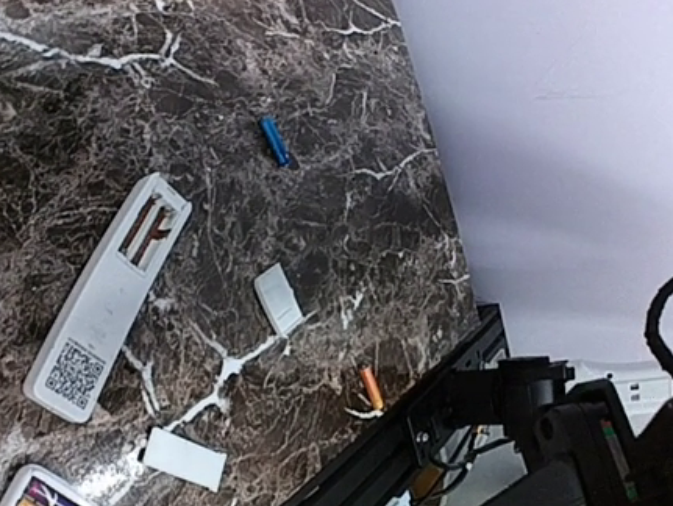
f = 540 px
Tell me how far into the scene the point at (41,77) sits, measured from the camera. Measure in mm.
Answer: 272
Tell me how far into the scene the point at (144,83) sits, measured from the camera. Measure in mm.
Answer: 333
Tell me how far into the scene the point at (5,17) sits, measured from the camera. Measure in mm.
Answer: 254
Tell me how far into the scene the point at (609,344) sits, measured from the camera. Measure in mm.
Answer: 686
Tell me how far into the scene the point at (80,278) sits, measured from the camera. Measure in mm.
Answer: 269
Tell me how far into the scene the point at (492,277) sits, measured from the camera. Measure in mm.
Answer: 751
Need depth of the point at (606,3) from the camera. Measure in mm.
Answer: 579
